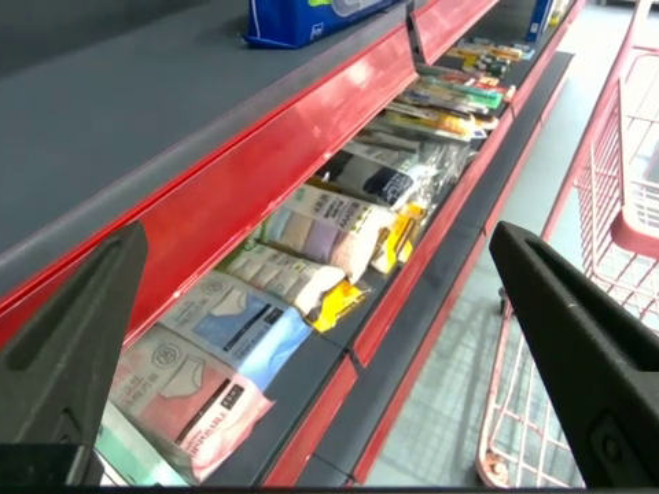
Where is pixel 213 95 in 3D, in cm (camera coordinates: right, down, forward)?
(-5.7, -7.4, 21.8)

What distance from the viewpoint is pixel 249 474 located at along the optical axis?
0.489 m

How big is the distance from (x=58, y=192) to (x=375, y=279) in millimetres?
580

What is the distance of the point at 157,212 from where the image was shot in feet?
0.544

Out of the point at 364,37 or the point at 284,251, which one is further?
the point at 284,251

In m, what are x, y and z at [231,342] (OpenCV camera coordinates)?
(-0.126, 0.123, 0.566)

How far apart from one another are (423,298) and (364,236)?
0.523m

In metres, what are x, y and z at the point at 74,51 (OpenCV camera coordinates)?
(-0.160, -0.123, 0.271)

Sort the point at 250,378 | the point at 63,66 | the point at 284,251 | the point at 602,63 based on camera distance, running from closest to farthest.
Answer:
the point at 63,66 → the point at 250,378 → the point at 284,251 → the point at 602,63

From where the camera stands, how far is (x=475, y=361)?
3.915 feet

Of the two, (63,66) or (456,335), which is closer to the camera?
(63,66)

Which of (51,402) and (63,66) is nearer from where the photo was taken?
(51,402)

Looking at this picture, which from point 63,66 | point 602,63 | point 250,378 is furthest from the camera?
point 602,63

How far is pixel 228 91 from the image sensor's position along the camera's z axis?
222 mm

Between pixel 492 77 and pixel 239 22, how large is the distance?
1.076m

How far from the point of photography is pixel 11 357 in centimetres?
7.6

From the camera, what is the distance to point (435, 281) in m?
1.203

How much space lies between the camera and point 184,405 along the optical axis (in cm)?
50.7

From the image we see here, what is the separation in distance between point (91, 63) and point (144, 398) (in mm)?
397

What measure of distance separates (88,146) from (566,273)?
0.182 meters

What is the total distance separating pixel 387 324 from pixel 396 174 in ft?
0.781

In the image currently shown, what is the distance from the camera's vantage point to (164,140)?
185mm

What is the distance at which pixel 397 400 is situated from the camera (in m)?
0.990
